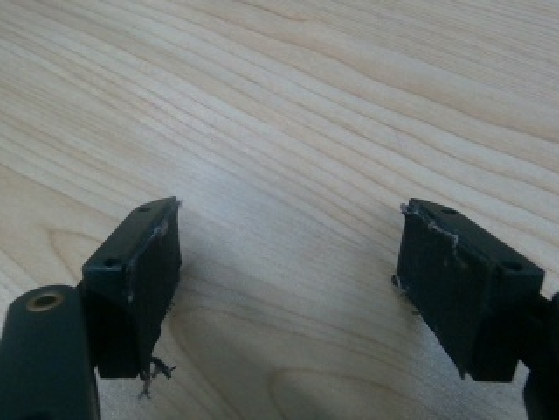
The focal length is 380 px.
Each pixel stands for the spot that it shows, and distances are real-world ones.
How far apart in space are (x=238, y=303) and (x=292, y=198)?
0.120 ft

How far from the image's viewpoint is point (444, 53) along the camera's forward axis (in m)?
0.15

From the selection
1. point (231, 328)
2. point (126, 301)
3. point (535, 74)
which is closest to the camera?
point (126, 301)

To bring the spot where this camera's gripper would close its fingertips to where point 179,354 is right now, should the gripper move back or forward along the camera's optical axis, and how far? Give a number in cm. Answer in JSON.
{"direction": "back", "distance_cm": 1.9}

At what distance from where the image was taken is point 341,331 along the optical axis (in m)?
0.10

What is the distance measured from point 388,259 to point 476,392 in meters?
0.04

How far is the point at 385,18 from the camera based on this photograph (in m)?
0.16

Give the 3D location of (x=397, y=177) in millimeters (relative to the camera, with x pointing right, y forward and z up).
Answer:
(38, 125, 10)

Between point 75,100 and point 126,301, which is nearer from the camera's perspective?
point 126,301

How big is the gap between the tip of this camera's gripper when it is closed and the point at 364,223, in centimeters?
2.5

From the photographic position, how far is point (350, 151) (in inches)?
5.06

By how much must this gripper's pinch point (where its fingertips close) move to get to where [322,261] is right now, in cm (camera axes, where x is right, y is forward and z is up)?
(1.1, -0.4, -0.6)

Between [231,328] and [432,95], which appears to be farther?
[432,95]

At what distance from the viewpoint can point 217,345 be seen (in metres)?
0.10

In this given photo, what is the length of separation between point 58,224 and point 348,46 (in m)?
0.12

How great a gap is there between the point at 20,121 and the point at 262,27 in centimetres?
10.1

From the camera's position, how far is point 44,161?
119 mm

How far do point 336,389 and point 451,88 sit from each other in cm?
11.5

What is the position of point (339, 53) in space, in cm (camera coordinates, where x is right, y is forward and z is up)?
(2.4, 15.2, 6.2)

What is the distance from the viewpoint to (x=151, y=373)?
0.09 metres

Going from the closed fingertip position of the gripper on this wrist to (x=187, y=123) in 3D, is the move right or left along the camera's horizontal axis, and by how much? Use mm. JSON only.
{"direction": "left", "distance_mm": 33}

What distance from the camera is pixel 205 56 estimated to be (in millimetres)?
147

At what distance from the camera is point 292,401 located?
0.297 ft

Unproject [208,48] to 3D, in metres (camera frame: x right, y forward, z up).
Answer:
(-0.028, 0.150, 0.065)

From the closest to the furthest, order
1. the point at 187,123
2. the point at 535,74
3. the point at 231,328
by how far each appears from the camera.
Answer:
the point at 231,328, the point at 187,123, the point at 535,74

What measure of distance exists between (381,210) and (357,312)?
0.108 feet
